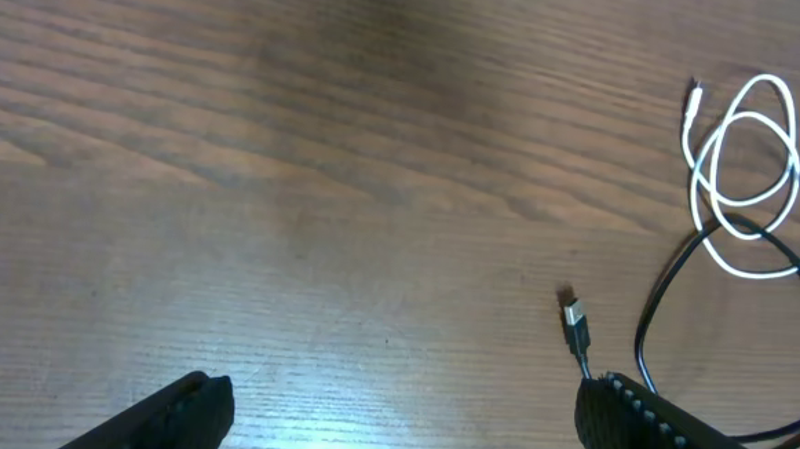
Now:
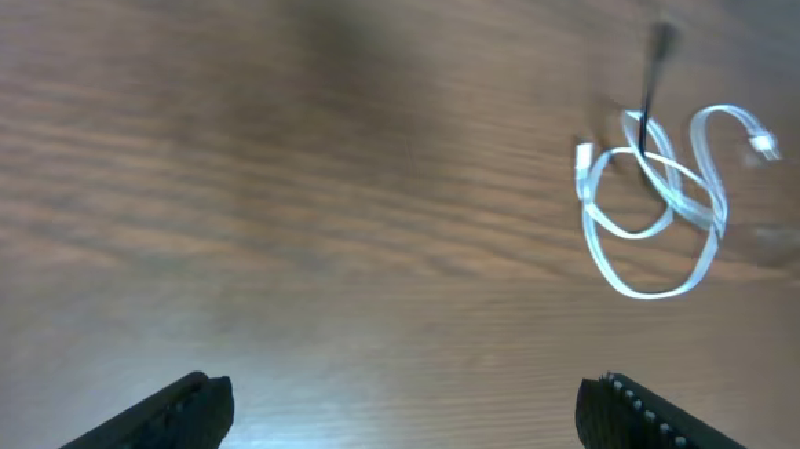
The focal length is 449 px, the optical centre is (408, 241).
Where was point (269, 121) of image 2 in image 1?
[354, 42]
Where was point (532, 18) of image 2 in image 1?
out of view
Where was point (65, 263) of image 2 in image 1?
[152, 178]
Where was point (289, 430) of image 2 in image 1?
[359, 362]
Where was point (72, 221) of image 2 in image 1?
[159, 136]
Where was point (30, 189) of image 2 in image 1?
[121, 101]
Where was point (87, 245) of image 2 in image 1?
[173, 162]
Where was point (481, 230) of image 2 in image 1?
[569, 175]
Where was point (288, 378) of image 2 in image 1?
[361, 311]
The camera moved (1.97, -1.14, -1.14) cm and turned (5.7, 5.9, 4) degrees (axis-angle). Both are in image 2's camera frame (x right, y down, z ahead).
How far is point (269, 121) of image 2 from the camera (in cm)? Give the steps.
In image 1: (354, 42)
Lens distortion: small
With the camera's turn undone = (354, 42) rotated by (-5.7, -5.9, -4) degrees = (297, 96)
Shift in x = 297 - 269 = 28 px
Pixels from centre = 297 - 408 = -111 px
Depth = (focal length · move right - pixels from centre · move ahead) / shift = (449 · 1.97 - (-111) · (-1.14)) / 28 = (884.53 - 126.54) / 28 = 757.99 / 28 = 27.1 cm
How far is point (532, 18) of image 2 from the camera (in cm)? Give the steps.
In image 1: out of view, so can't triangulate
Depth ≈ 33.1 cm
